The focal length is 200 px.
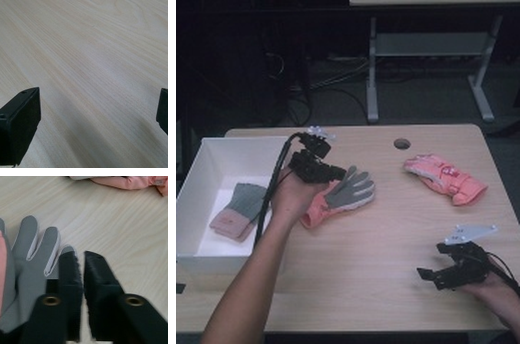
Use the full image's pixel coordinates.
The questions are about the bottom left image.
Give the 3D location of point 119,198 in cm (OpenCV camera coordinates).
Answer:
(5.7, -10.0, 34.0)

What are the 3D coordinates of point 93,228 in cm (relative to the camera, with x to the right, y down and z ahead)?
(1.3, -4.7, 30.4)

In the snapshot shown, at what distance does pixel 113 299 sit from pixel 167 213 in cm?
31.2

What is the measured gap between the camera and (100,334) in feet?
0.273

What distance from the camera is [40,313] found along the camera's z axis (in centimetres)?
6.4

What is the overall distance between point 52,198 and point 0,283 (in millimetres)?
163

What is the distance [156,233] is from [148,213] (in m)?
0.039

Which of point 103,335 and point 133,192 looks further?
point 133,192

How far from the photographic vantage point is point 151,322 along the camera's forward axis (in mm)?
64

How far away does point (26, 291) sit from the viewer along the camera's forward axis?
0.215 metres

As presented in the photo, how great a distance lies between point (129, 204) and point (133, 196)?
0.88 inches

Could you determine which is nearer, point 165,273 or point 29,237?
point 29,237

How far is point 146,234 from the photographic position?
0.321 m

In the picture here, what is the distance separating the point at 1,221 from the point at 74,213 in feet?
0.368

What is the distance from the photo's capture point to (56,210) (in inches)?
11.84

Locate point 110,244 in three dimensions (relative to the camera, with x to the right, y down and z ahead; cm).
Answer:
(3.7, -2.2, 29.8)

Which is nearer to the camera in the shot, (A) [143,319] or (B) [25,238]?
(A) [143,319]

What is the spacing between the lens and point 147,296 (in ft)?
0.915

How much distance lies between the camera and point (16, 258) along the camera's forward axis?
23.3 centimetres

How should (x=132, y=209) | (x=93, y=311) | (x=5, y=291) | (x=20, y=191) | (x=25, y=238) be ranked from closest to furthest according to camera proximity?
(x=93, y=311)
(x=5, y=291)
(x=25, y=238)
(x=20, y=191)
(x=132, y=209)

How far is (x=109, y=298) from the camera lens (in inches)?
3.20

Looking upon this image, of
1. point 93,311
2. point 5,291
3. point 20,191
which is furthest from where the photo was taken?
point 20,191
